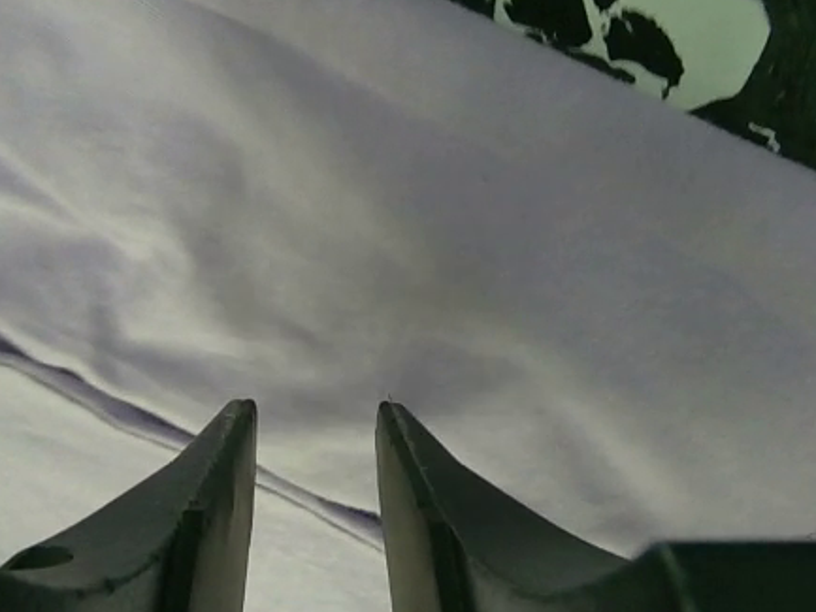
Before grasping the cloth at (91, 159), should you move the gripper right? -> No
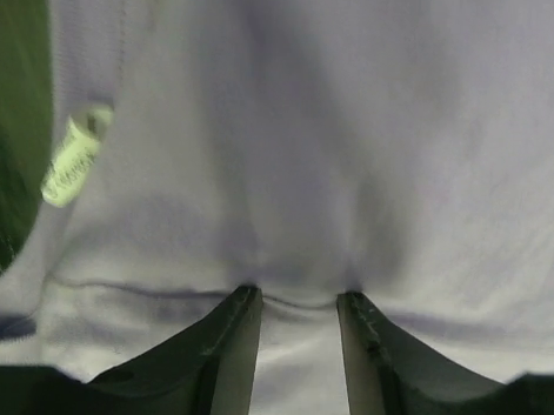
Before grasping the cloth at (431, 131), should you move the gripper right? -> Yes
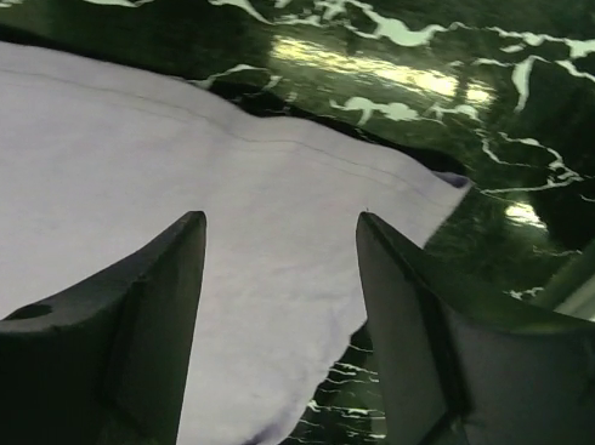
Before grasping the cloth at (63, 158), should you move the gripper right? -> No
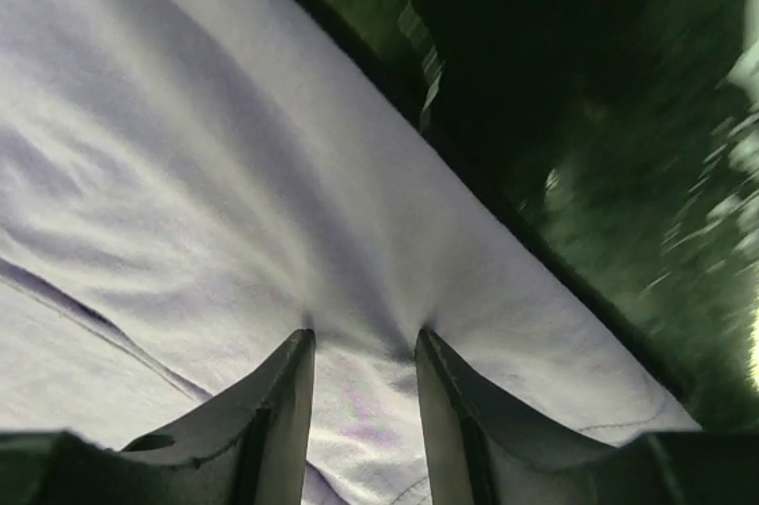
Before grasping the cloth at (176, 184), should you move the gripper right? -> No
